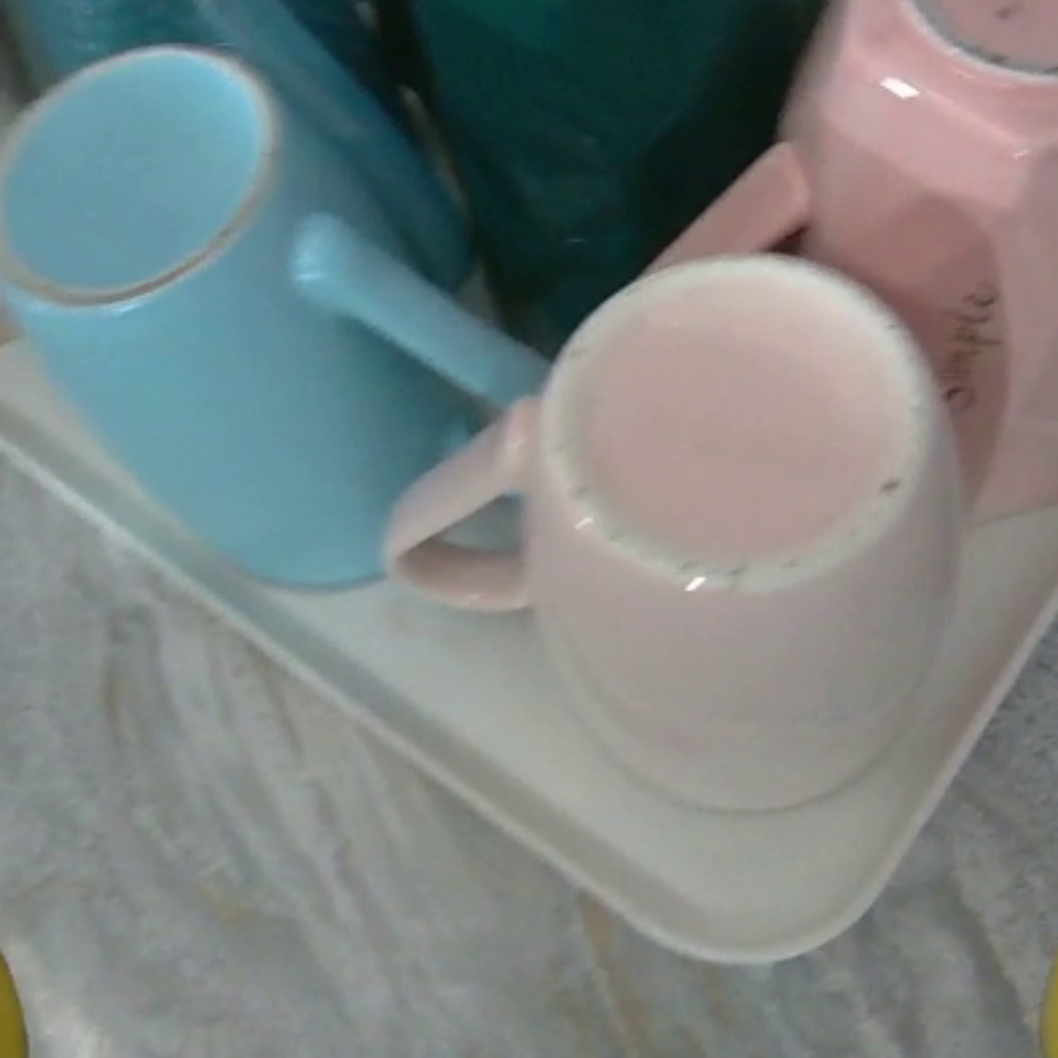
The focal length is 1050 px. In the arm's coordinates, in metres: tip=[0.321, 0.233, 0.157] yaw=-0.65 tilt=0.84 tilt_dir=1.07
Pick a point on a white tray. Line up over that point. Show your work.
White tray: at (720, 890)
Going straight down, the gripper lands at: (644, 1008)
Gap right in the image ≈ 0.017 m
Gap up in the image ≈ 0.023 m
Image right, in the arm's axes = (cos(yaw), sin(yaw)) = (cos(-0.65), sin(-0.65)) = (0.796, -0.605)
Image up, in the arm's axes = (-sin(yaw), cos(yaw)) = (0.605, 0.796)
Move = gap right · image right + gap up · image up = 0.017 · (0.796, -0.605) + 0.023 · (0.605, 0.796) = (0.027, 0.008) m
Target = tip + move = (0.321, 0.233) + (0.027, 0.008) = (0.348, 0.241) m
Length of the move = √(0.027² + 0.008²) = 0.028 m
Lined up already (within 0.02 m)? 0.028 ≥ 0.02, so no
